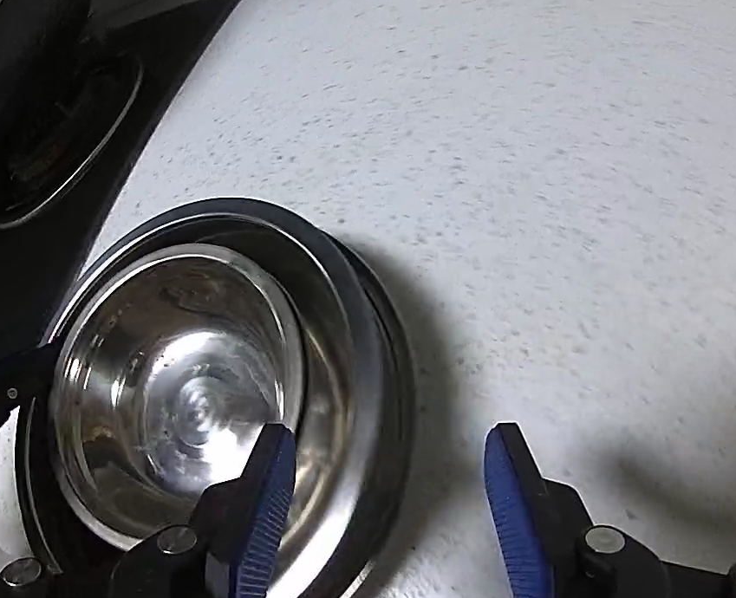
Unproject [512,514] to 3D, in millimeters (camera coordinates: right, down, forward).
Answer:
(28, 42, 95)

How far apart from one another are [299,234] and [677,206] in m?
0.147

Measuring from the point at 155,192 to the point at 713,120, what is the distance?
1.006 feet

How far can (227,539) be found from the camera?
0.082 m

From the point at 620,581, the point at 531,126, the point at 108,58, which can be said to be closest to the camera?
the point at 620,581

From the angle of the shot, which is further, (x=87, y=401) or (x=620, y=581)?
(x=87, y=401)

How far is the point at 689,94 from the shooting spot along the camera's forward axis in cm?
20.2

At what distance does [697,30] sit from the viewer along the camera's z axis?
0.214 metres

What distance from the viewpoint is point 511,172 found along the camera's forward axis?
21.9cm

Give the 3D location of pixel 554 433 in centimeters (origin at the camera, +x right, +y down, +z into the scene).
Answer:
(6.3, 4.6, 17.0)

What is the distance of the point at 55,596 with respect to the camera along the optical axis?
6.8 centimetres

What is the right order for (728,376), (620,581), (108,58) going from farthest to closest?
(108,58)
(728,376)
(620,581)

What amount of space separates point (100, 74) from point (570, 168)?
411 millimetres

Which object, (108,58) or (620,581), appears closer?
(620,581)

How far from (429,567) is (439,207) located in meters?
0.143

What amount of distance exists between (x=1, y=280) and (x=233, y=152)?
213mm

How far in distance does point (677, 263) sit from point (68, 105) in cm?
45.2

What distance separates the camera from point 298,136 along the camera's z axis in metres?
0.278

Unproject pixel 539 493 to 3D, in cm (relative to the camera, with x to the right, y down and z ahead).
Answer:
(3.2, 3.7, 9.3)

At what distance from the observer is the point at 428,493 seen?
0.569ft

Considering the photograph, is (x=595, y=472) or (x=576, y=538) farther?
(x=595, y=472)

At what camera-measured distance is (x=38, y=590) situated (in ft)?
0.216

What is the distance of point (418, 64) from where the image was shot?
0.270m
